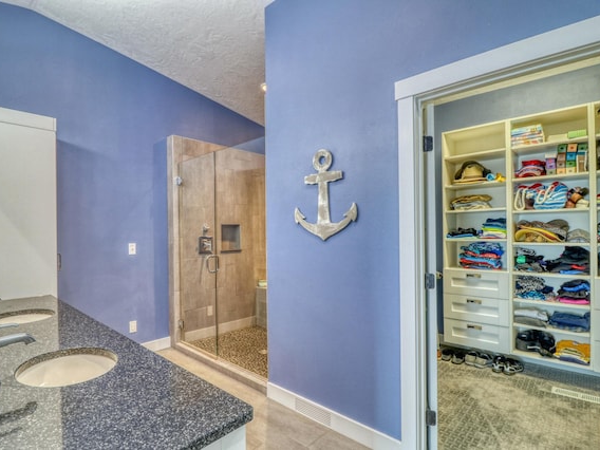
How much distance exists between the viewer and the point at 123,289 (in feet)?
10.8

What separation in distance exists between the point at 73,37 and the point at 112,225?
5.78ft

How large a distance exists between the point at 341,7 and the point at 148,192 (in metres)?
2.57

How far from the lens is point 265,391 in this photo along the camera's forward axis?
2.54 m

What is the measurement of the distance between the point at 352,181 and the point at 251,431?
168cm

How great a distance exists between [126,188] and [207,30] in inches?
67.3

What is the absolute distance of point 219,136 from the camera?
13.6 ft

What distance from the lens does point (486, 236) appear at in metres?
3.23

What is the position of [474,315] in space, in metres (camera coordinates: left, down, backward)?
(-1.66, 0.86, -3.23)

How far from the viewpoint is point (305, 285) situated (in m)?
2.27

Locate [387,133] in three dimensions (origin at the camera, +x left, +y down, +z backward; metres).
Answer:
(-0.48, -0.51, -1.87)

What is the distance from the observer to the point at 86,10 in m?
2.71

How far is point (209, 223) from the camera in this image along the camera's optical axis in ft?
11.8

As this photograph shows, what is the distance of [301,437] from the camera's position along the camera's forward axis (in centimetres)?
202

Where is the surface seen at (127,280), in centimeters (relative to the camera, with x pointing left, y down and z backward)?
(176, 56, -332)

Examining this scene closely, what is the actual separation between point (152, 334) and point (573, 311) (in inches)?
157

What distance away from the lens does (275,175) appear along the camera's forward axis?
2458 mm

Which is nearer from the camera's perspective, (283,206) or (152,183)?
(283,206)

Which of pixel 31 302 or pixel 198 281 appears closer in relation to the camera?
pixel 31 302

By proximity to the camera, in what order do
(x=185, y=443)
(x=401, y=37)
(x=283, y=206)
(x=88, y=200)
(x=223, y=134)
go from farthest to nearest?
(x=223, y=134) → (x=88, y=200) → (x=283, y=206) → (x=401, y=37) → (x=185, y=443)

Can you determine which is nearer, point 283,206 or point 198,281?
point 283,206

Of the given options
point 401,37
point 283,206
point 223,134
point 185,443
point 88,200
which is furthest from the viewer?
point 223,134

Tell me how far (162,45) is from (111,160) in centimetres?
120
